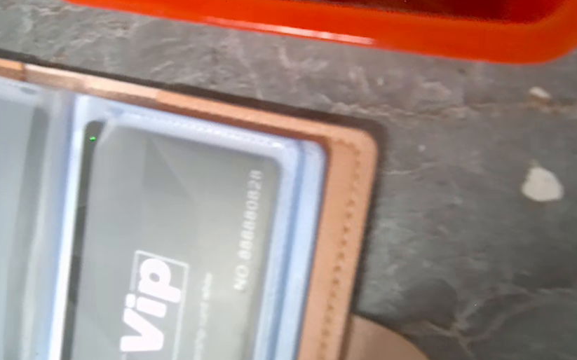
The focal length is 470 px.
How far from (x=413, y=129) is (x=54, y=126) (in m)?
0.093

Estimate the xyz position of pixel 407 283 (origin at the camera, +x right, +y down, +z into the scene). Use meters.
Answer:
(0.028, 0.023, 0.109)

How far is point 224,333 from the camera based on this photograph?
0.116 m

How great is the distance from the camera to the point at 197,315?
11.8 centimetres

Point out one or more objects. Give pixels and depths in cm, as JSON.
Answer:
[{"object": "card holder", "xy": [355, 225], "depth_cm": 10.9}]

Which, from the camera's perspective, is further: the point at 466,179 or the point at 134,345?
the point at 134,345

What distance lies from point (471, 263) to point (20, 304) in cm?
12.0

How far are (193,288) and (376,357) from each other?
47 mm

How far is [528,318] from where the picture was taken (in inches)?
4.00

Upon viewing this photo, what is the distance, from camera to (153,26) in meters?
0.126

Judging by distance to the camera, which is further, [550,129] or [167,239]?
[167,239]

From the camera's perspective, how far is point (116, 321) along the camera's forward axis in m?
0.125

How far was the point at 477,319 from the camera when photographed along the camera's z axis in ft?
0.344

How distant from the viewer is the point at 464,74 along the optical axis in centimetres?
10.2

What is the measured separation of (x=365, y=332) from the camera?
0.367 feet

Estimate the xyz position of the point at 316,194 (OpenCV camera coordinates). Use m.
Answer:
(0.007, 0.003, 0.108)

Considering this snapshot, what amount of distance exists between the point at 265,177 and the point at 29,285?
7.5cm
